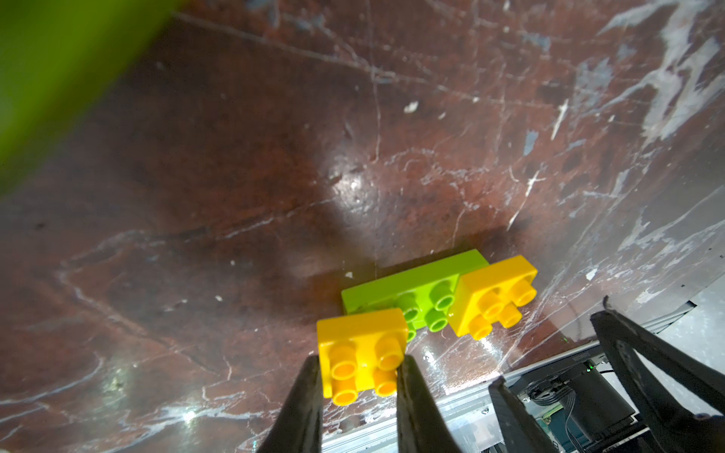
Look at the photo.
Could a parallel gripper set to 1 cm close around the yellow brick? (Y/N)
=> N
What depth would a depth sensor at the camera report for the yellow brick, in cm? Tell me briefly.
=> Roughly 8.6 cm.
